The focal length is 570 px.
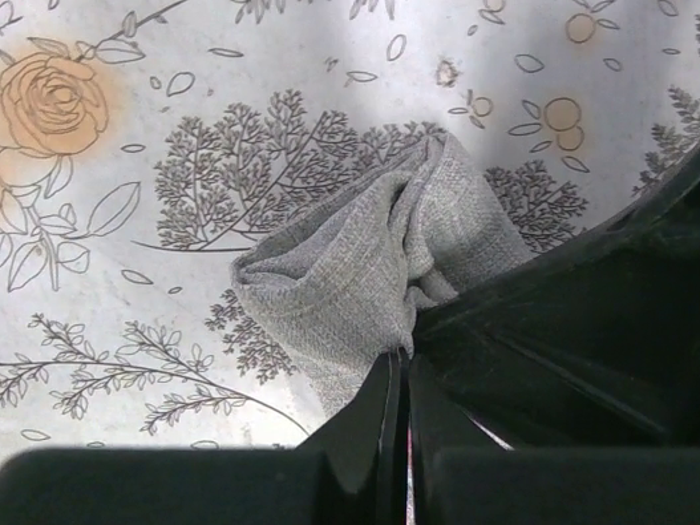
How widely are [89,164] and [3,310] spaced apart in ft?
0.169

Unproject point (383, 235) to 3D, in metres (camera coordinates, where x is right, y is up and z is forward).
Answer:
(0.009, 0.007, 0.150)

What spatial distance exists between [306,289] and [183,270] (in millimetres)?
45

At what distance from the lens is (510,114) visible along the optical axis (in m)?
0.165

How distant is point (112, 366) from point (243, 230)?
59 millimetres

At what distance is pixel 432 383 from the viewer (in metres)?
0.115

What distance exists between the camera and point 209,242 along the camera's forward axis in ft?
0.568

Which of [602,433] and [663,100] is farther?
[663,100]

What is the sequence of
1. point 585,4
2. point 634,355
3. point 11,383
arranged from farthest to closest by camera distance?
point 11,383
point 585,4
point 634,355

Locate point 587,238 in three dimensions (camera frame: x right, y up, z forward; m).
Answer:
(0.051, 0.005, 0.118)

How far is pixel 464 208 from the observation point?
0.159 m

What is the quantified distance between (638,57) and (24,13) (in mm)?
167

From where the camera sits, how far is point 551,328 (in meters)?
0.128

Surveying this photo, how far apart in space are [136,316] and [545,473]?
0.165 m

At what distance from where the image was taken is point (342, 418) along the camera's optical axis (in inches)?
3.83

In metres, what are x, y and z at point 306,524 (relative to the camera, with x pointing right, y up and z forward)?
(-0.003, -0.017, 0.037)

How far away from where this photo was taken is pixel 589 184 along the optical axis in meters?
0.171

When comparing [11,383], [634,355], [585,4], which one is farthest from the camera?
[11,383]

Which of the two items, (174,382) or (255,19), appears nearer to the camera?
(255,19)

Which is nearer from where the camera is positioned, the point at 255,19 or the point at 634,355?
the point at 634,355

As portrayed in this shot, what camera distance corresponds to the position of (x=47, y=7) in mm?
157

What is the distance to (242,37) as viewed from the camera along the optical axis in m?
0.159
